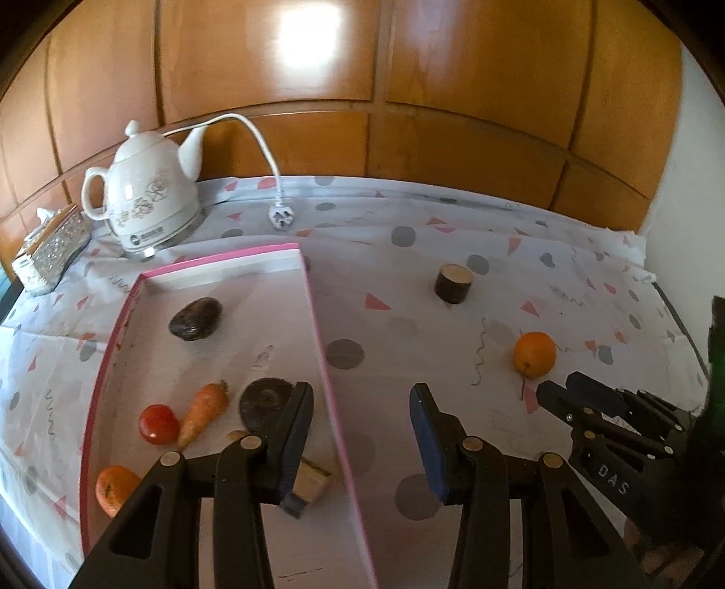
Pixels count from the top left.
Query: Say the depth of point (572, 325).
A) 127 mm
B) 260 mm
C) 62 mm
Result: B) 260 mm
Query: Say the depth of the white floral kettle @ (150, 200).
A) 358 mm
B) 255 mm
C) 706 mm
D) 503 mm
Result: B) 255 mm
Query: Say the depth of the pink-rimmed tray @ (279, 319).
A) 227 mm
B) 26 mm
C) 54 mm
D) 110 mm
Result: A) 227 mm
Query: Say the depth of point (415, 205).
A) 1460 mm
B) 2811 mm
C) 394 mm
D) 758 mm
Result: C) 394 mm
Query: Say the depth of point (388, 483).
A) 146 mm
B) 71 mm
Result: A) 146 mm
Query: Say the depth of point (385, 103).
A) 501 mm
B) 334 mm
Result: B) 334 mm
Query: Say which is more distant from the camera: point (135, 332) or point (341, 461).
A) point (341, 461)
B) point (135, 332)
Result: B) point (135, 332)
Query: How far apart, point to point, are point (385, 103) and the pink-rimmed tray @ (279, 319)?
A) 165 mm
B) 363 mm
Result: B) 363 mm
